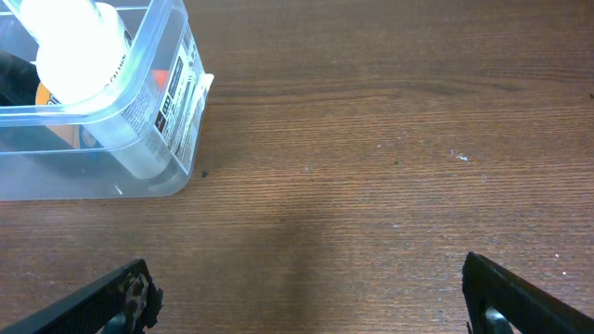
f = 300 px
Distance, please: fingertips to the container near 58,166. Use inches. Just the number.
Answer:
6.5
